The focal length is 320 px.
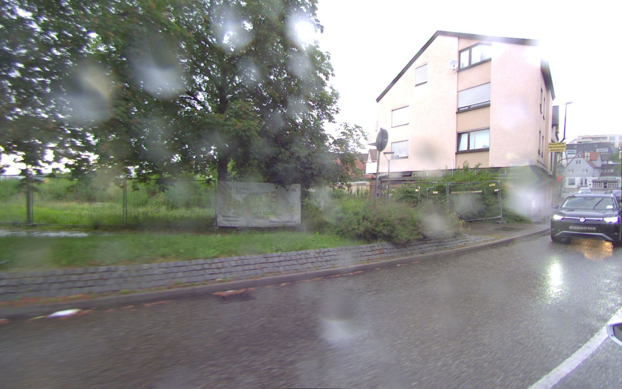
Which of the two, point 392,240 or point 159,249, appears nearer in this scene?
point 159,249

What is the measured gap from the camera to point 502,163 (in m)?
19.3

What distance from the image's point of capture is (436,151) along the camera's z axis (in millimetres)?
23586

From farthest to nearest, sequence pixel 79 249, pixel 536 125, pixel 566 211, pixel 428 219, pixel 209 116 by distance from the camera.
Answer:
pixel 536 125
pixel 566 211
pixel 209 116
pixel 428 219
pixel 79 249

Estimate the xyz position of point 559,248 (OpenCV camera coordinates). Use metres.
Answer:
(7.23, 1.46, 9.35)

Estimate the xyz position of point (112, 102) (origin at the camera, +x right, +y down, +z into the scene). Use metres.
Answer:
(-3.89, -1.75, 6.18)

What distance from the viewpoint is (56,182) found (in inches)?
1074

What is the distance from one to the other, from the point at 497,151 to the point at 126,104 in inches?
787

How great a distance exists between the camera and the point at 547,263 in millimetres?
7395

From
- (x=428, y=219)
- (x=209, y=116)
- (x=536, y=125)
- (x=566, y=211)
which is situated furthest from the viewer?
(x=536, y=125)

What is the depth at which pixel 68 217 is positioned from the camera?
13418 millimetres

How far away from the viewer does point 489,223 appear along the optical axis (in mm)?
14948

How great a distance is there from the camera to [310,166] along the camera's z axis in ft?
36.4

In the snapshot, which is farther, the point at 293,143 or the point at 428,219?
the point at 293,143

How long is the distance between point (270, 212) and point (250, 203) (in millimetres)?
890

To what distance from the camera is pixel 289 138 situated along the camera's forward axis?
12.2 meters

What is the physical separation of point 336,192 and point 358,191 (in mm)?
1907

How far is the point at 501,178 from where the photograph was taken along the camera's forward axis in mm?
17646

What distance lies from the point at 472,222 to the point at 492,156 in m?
6.67

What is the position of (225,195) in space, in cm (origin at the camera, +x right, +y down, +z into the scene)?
(-354, -4, 1282)

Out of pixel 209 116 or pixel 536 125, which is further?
pixel 536 125

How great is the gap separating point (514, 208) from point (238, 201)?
1446cm

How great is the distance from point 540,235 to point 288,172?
9945 mm
